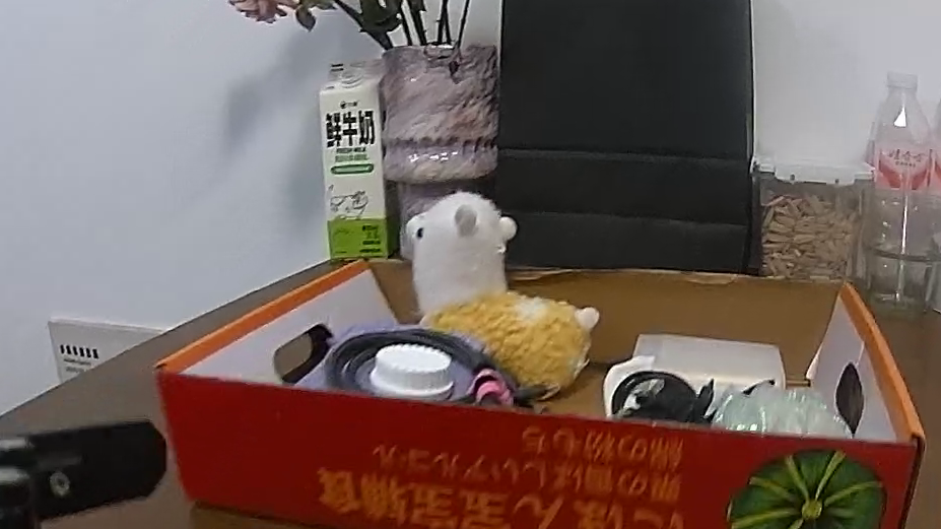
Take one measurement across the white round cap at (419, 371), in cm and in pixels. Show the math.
Physical span ≈ 3.9 cm
Opposite edges: (373, 366), (451, 375)
Span in the image = √((451 − 373)² + (375 − 366)²) = 79 px
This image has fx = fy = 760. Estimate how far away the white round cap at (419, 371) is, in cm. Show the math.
Distance = focal length × physical span ÷ span in the image = 760 × 3.9 ÷ 79 = 37.5 cm
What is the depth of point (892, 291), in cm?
65.1
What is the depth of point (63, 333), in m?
1.26
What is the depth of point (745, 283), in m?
0.46
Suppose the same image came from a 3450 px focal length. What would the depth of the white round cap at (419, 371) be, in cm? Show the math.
Distance = focal length × physical span ÷ span in the image = 3450 × 3.9 ÷ 79 = 170.3 cm
